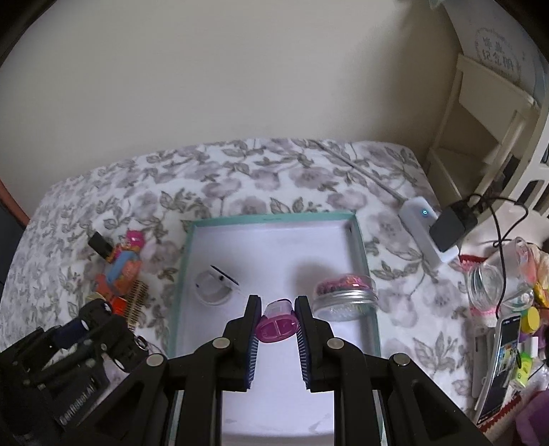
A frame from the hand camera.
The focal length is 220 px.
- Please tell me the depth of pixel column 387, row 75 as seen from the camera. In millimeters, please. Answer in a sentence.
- The estimated depth of pixel column 387, row 75 from the camera is 331 mm.
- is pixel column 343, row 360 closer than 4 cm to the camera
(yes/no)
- No.
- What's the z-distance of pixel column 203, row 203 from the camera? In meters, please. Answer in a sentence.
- From the viewpoint of this photo, pixel column 203, row 203 is 0.356 m away.
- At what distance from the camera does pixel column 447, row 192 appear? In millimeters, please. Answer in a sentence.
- In camera coordinates, pixel column 447, row 192 has a depth of 364 mm.
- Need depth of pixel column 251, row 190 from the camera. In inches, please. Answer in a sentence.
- In this image, the depth of pixel column 251, row 190 is roughly 14.2 in.
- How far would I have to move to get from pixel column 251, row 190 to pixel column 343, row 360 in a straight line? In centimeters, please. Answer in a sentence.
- Going straight from pixel column 251, row 190 to pixel column 343, row 360 covers 32.3 cm.
